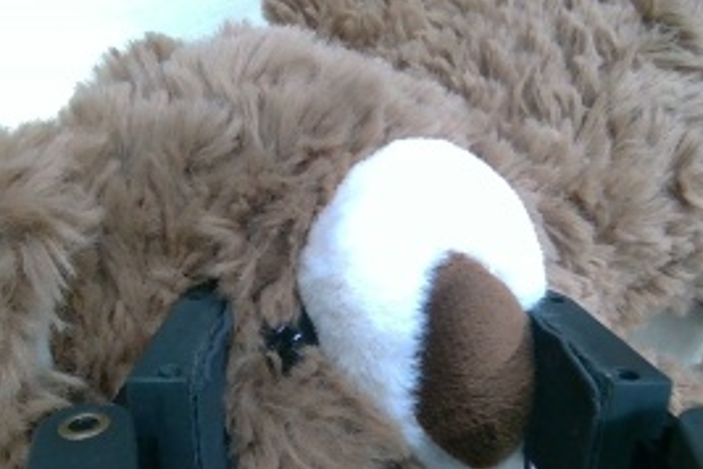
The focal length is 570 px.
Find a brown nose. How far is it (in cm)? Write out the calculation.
Position in the image: (477, 349)
Endpoints: (470, 464), (483, 267)
Apparent size = √((483 − 470)² + (464 − 267)²) = 197 px
Physical size ≈ 3.4 cm
Distance = focal length × physical size ÷ apparent size = 570 × 3.4 ÷ 197 = 9.8 cm
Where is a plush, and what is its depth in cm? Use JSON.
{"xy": [419, 156], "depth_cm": 11.3}
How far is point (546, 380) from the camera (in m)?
0.092
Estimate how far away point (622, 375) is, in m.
0.079
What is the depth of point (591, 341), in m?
0.088
